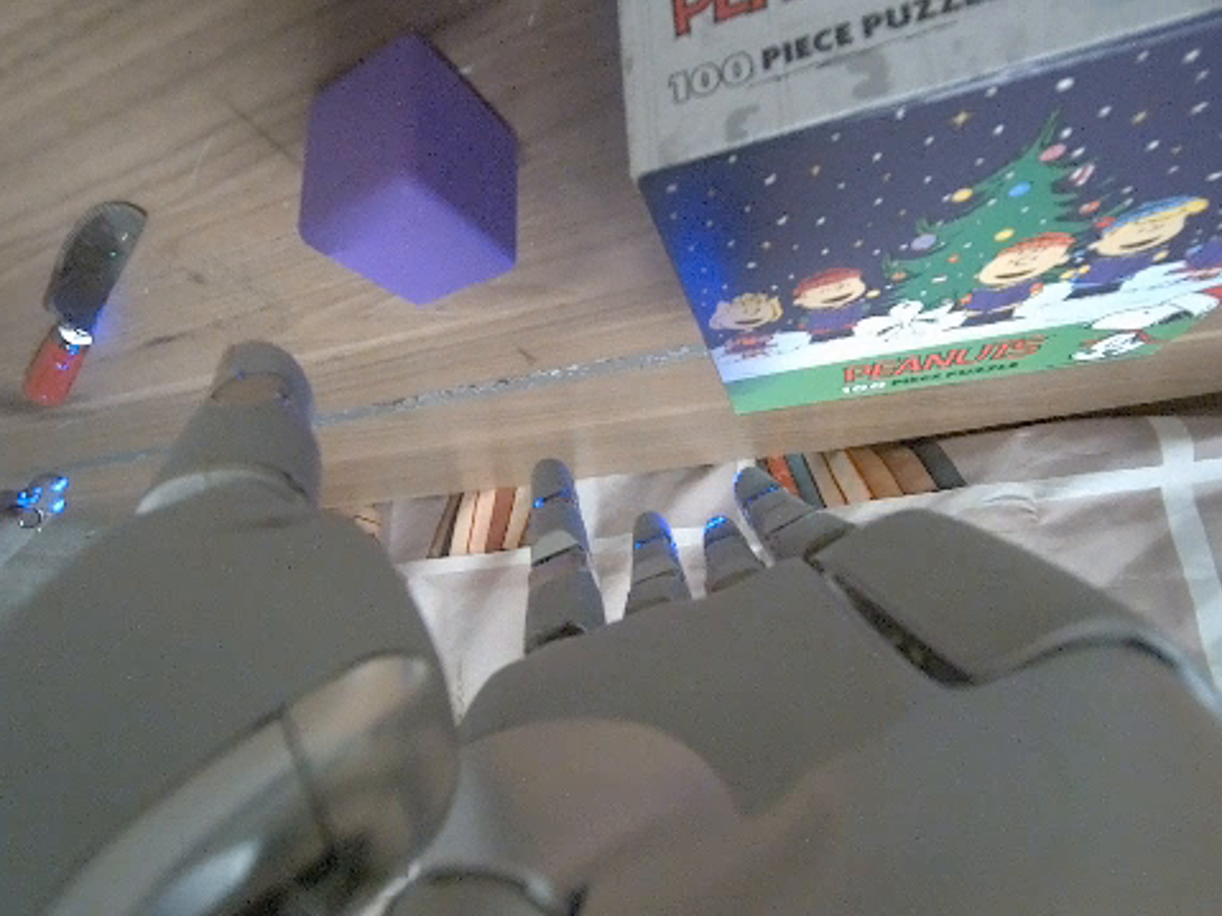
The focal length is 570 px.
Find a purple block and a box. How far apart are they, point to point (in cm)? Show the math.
Purple block: at (412, 146), depth ≈ 13.2 cm
Box: at (973, 184), depth ≈ 11.8 cm
Offset in the image plane ≈ 12.2 cm
Depth offset = 13.2 − 11.8 = 1.4 cm
Distance = √(offset in the image plane² + depth offset²) = √(12.2² + 1.4²) = 12.3 cm
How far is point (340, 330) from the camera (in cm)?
28.1
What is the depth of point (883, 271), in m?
0.15
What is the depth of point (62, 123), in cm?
16.1
